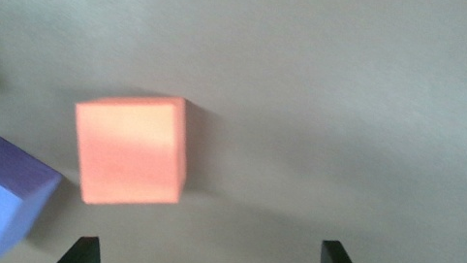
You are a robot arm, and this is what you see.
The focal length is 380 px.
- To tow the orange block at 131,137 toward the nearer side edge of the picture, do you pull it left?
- Yes
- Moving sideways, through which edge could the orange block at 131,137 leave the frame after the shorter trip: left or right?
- Left
